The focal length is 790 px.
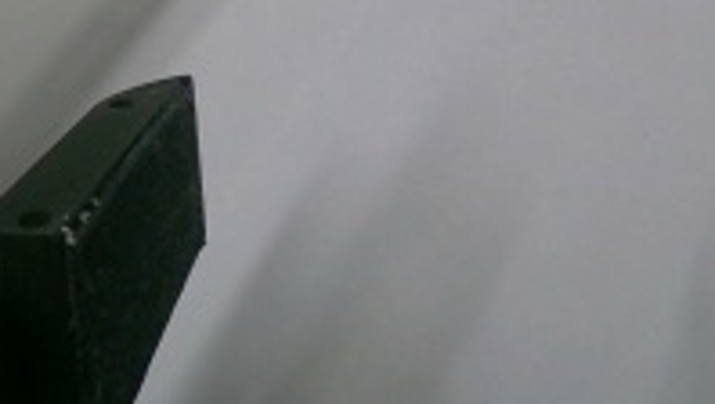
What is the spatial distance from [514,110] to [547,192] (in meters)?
0.019

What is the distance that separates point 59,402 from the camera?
7.3cm

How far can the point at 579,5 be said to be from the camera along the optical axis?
0.558 ft

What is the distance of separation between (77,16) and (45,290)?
10.1 centimetres

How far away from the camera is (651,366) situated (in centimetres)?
14.1

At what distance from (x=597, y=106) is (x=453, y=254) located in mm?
47

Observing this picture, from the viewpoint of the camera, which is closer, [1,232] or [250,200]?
[1,232]

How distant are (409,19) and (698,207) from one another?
70 mm

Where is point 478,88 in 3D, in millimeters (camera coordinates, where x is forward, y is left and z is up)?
(159, -25, 23)

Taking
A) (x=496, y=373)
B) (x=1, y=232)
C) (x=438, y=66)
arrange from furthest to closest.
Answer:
1. (x=438, y=66)
2. (x=496, y=373)
3. (x=1, y=232)

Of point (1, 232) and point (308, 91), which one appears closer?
point (1, 232)

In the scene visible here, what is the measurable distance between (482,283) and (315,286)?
0.030 metres

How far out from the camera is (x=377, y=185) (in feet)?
0.487

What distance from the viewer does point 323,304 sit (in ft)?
0.457

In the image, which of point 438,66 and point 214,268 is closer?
point 214,268

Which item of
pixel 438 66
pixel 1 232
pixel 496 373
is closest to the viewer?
pixel 1 232

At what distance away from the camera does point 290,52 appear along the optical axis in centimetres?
15.7

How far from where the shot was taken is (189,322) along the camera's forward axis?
0.136 metres

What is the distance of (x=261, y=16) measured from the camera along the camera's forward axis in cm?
16.0

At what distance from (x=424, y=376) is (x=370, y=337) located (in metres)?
0.011

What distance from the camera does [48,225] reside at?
6.8 cm

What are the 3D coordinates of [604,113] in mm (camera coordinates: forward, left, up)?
(160, -52, 18)

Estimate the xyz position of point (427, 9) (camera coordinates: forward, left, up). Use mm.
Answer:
(165, -15, 42)
